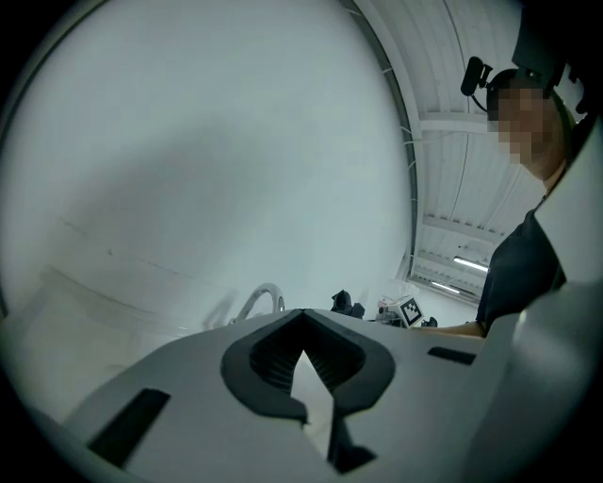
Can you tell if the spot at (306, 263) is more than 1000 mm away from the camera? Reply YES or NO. NO
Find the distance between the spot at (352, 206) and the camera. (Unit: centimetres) 70.6 cm
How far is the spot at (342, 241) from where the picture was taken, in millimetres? 713 mm
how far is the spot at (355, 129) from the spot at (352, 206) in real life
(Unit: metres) 0.399 m
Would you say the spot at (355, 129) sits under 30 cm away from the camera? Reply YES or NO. NO
